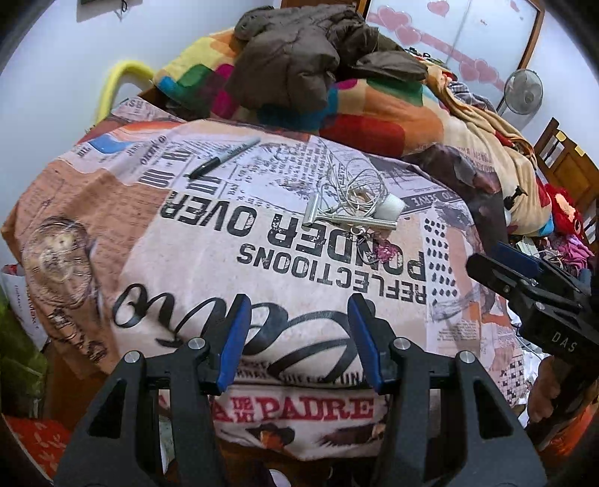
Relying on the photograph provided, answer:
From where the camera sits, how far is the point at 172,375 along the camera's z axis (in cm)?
5.6

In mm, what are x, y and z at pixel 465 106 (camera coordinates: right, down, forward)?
(493, -404, 463)

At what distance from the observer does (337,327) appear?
0.659 feet

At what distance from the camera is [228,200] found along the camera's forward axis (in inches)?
10.32

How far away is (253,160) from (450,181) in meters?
0.397

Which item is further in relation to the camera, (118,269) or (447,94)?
(447,94)

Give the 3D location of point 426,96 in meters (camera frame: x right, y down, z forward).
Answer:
(0.318, -0.366, 0.427)

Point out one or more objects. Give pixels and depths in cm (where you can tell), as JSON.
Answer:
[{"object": "standing fan", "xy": [523, 92]}, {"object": "white cylindrical cap", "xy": [389, 207], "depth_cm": 24.6}, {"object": "dark brown padded jacket", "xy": [299, 56], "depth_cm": 27.4}, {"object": "multicoloured patchwork blanket", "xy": [374, 120], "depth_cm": 40.1}, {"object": "black marker pen", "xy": [222, 158], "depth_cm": 29.9}]

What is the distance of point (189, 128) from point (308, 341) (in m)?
0.391

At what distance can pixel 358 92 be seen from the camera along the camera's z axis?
1.240 ft

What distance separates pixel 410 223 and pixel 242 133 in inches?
11.70

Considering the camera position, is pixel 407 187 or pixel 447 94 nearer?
pixel 407 187

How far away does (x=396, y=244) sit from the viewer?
26.3cm

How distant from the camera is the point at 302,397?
197 mm

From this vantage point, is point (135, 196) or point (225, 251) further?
point (135, 196)

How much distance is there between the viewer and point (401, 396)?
4.9 centimetres

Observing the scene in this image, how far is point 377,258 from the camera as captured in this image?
0.248 m

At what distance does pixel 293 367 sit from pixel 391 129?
0.443 metres
